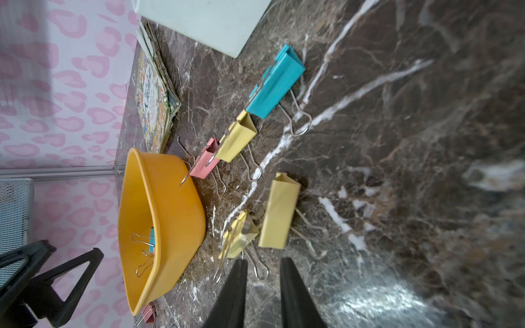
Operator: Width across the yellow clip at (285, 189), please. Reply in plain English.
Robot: 0.8 in or so.
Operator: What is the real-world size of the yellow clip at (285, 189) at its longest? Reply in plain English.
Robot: About 2.2 in, I think.
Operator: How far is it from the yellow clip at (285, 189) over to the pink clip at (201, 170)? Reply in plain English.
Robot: About 5.0 in.
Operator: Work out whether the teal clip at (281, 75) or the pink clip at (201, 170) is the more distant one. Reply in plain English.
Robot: The more distant is the pink clip.
